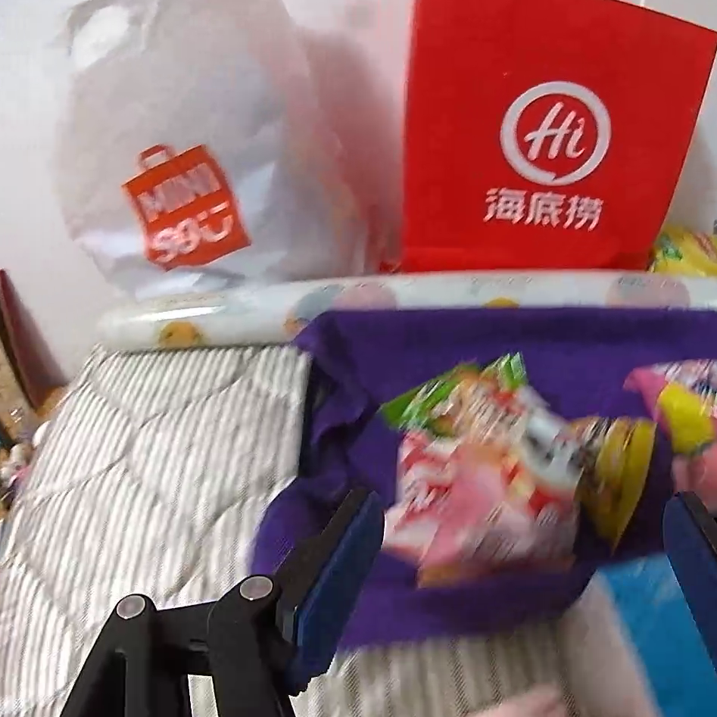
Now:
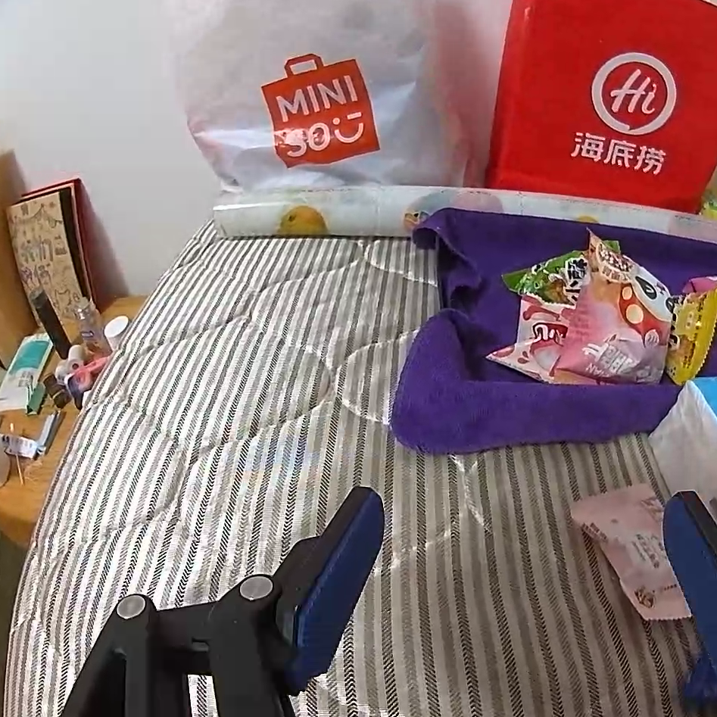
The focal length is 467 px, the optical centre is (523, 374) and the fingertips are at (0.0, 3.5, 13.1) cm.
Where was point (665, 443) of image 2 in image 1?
[575, 633]
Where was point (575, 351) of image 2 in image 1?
[447, 538]
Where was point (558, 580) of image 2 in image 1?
out of view
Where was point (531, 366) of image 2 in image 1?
[403, 544]
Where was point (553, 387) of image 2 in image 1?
[420, 590]
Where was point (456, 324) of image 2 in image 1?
[310, 497]
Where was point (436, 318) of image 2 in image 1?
[286, 491]
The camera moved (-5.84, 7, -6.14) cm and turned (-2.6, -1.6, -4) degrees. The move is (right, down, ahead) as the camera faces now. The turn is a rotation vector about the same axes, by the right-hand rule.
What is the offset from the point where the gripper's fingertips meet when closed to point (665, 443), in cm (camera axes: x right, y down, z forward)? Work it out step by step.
In image 1: (575, 633)
Lens distortion: too large to triangulate
Depth by eye ~ 25.1 cm
Right of the camera ~ 8.0 cm
Down from the camera ~ 3.8 cm
From the fingertips = (right, down, depth) - fingertips = (8.0, 3.8, 25.1) - (0.0, 3.5, 13.1) = (8.0, 0.3, 12.0) cm
Between the fingers? no
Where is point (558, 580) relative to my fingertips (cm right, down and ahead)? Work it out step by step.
In image 1: out of view, so can't triangulate
Depth by eye ~ 19.7 cm
Right of the camera ~ 1.6 cm
Down from the camera ~ 9.3 cm
From the fingertips = (right, down, depth) - fingertips = (1.6, 9.3, 19.7) - (0.0, 3.5, 13.1) = (1.6, 5.8, 6.6) cm
Between the fingers? no
